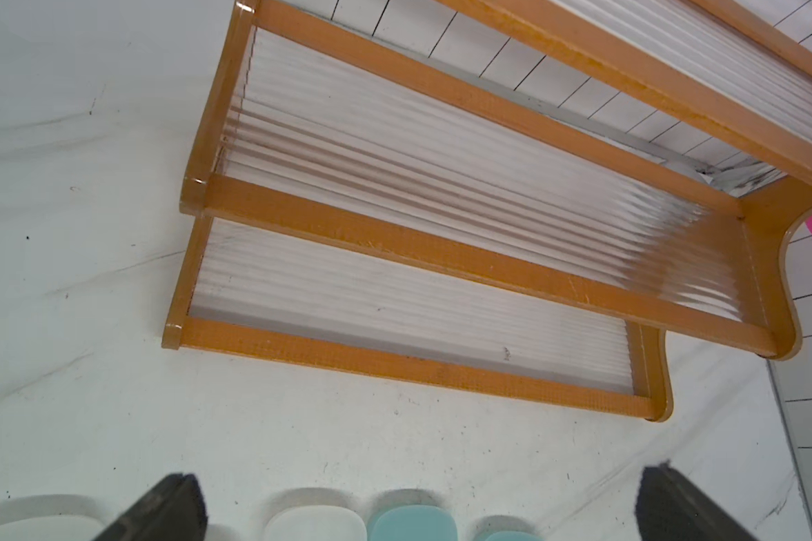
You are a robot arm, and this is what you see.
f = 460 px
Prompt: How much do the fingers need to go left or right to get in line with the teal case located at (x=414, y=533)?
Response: 0.8 centimeters right.

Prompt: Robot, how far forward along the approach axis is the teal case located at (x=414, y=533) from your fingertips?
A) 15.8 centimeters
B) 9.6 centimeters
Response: A

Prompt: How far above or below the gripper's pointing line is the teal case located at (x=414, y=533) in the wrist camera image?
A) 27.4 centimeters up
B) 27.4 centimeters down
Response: B

